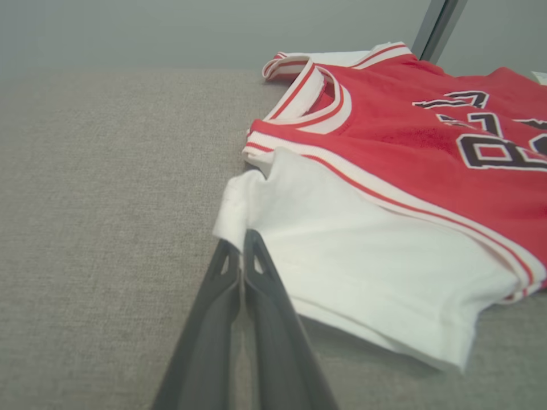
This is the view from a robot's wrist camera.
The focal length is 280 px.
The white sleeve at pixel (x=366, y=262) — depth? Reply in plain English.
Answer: That's 13.7 cm.
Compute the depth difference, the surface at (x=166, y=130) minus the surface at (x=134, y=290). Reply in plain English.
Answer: Roughly 8.6 cm.
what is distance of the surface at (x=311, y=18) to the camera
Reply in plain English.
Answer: Roughly 52.8 cm.
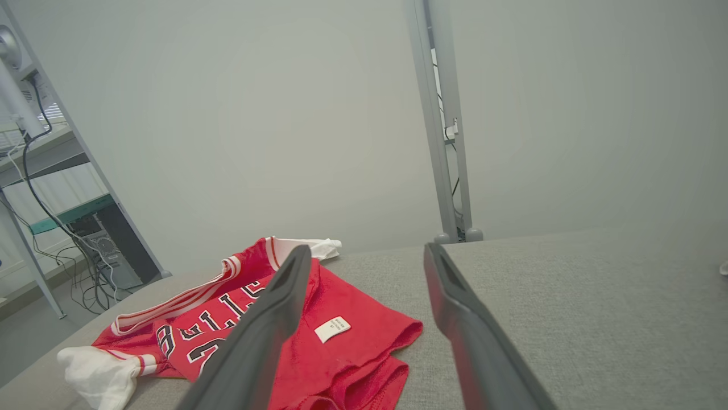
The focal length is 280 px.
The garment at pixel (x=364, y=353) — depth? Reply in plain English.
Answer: That's 23.8 cm.
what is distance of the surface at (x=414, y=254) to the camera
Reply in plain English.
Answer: Roughly 40.3 cm.
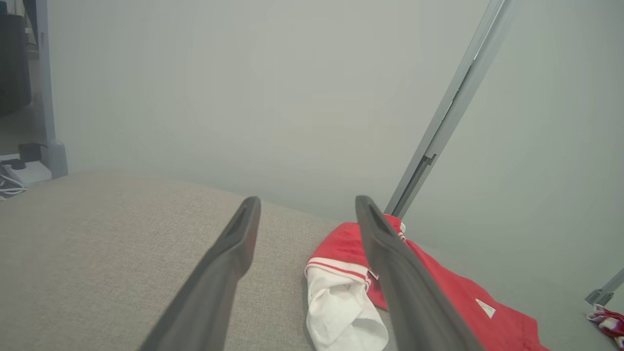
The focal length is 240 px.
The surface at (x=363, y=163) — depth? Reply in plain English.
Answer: That's 67.3 cm.
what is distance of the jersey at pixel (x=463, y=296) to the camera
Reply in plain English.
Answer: Roughly 30.5 cm.
